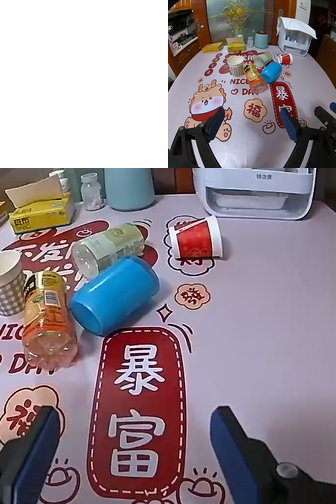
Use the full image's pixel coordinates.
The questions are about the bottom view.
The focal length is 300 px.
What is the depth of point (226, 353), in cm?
33.7
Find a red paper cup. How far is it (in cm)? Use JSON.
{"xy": [197, 238], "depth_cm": 43.6}
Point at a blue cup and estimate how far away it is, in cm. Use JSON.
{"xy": [115, 300], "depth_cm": 35.2}
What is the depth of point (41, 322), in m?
0.312
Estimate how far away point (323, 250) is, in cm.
47.3
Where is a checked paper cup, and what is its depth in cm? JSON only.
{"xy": [1, 284], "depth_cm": 36.3}
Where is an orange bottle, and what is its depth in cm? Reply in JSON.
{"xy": [48, 316], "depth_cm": 32.1}
